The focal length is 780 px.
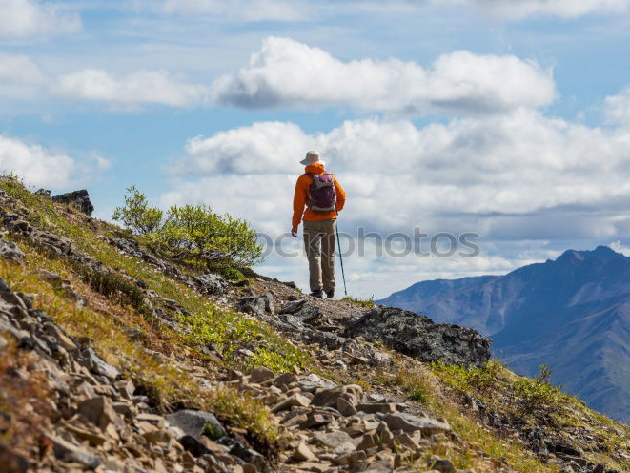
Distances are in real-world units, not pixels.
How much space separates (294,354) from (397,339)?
21.5 ft

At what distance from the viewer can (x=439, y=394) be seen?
18.5m

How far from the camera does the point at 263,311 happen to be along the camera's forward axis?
72.9 feet

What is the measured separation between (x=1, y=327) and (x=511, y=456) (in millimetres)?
10899

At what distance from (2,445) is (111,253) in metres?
16.5

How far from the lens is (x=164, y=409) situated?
33.5 feet

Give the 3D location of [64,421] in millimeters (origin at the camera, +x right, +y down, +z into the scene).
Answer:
(-2593, 1910, 8033)

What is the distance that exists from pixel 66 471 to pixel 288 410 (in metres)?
6.08

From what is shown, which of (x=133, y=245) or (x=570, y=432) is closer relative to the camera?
(x=570, y=432)

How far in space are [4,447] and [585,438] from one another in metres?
19.1

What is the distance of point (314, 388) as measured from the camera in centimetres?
1366

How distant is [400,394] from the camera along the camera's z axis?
54.7ft

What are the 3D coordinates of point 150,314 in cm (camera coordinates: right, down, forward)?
(-318, 150, 1501)

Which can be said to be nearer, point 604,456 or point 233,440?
point 233,440

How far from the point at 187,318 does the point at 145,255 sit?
9.92 m

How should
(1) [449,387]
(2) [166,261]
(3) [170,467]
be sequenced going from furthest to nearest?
(2) [166,261]
(1) [449,387]
(3) [170,467]

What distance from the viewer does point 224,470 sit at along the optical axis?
921 centimetres

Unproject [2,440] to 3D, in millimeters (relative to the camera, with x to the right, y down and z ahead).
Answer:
(-2526, 1646, 6274)

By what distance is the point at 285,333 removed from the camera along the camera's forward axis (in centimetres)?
1988

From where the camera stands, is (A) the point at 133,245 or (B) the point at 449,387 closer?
(B) the point at 449,387

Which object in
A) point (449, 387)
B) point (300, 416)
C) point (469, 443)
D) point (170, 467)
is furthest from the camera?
point (449, 387)

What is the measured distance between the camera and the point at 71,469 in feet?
22.6

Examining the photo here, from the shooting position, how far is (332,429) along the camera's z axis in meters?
11.8
